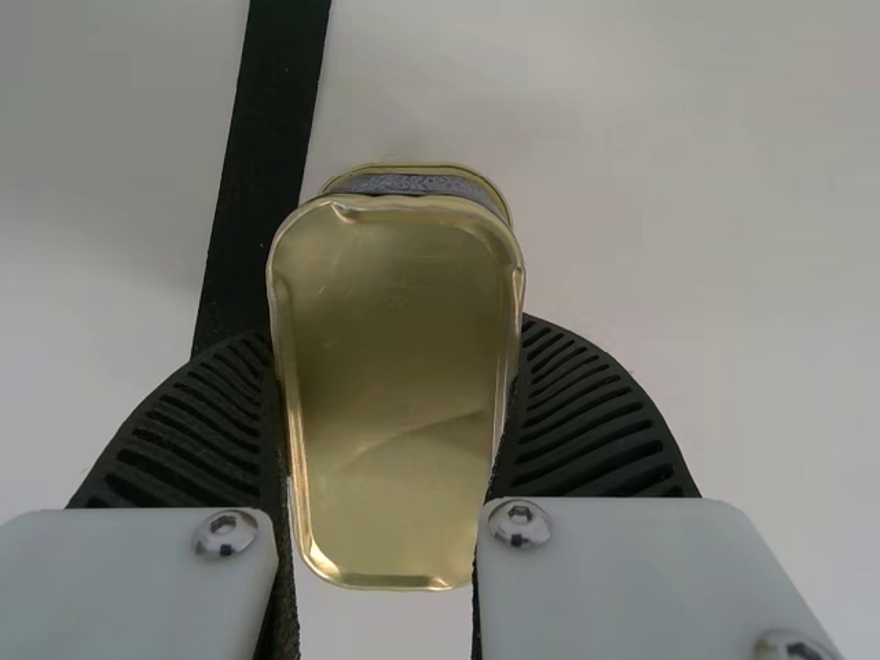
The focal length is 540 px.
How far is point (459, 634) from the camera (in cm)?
18.5
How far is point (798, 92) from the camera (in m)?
0.201
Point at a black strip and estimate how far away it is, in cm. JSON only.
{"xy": [282, 54], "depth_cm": 16.9}
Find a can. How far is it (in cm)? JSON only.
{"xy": [395, 271], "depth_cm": 9.5}
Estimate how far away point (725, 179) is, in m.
0.197
